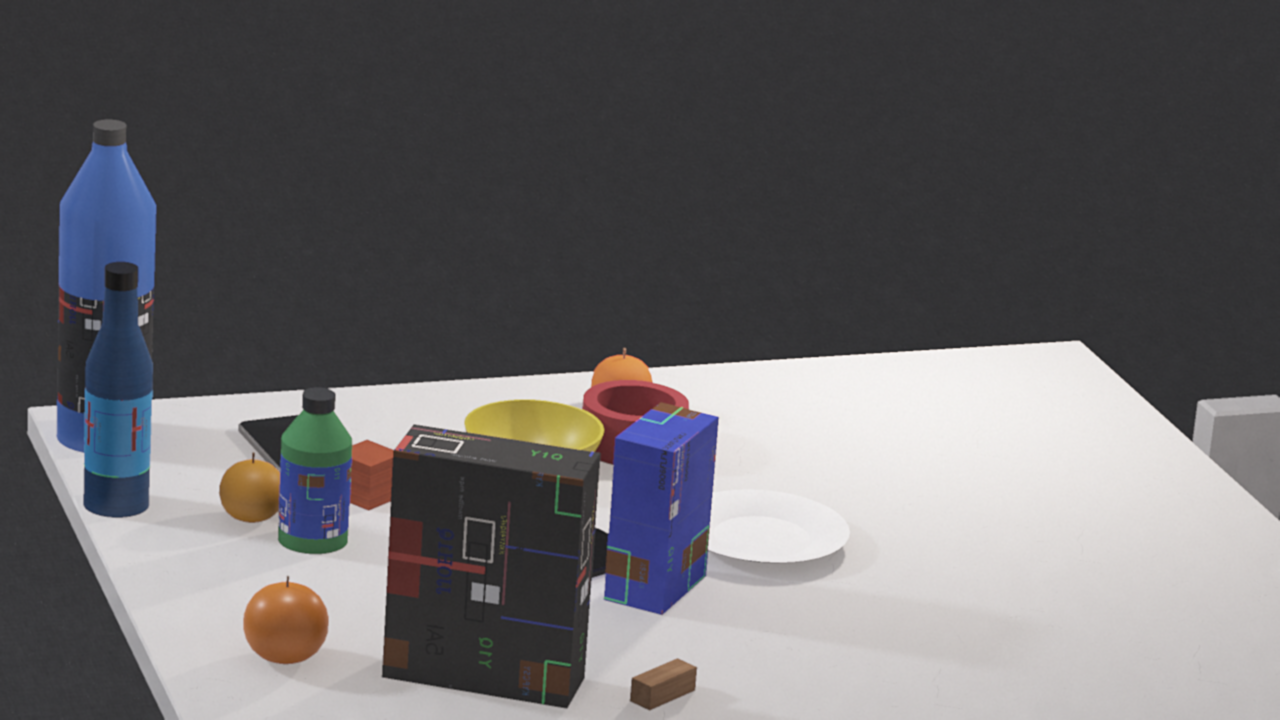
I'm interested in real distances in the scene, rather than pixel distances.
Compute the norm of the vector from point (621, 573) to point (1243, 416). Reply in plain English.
roughly 145 centimetres

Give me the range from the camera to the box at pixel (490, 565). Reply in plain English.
Looks like 336 centimetres.

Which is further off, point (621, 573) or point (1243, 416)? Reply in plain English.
Point (1243, 416), it's more distant.

